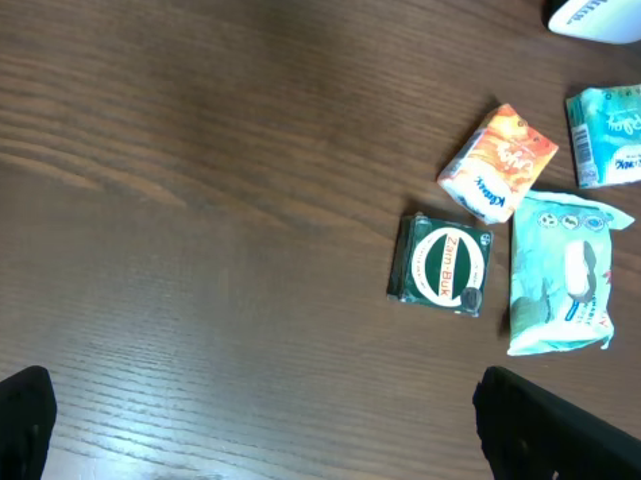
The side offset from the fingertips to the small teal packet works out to 10.5 inches to the right.
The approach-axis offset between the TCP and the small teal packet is 10.2 inches.
